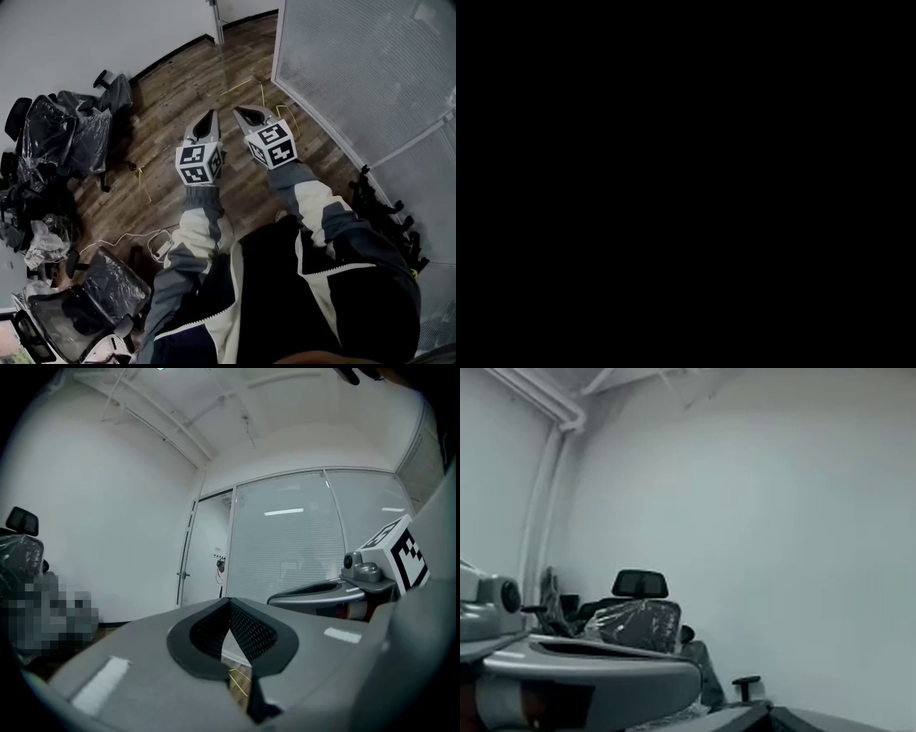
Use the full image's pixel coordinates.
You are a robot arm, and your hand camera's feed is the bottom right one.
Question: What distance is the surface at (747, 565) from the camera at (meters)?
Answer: 1.796 m

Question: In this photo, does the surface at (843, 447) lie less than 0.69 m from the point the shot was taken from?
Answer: no

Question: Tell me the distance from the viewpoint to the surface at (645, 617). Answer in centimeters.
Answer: 146.2 cm

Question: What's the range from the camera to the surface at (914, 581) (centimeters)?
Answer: 121.3 cm

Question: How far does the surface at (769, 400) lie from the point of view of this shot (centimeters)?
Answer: 200.6 cm

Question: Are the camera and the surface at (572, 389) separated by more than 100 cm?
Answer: yes

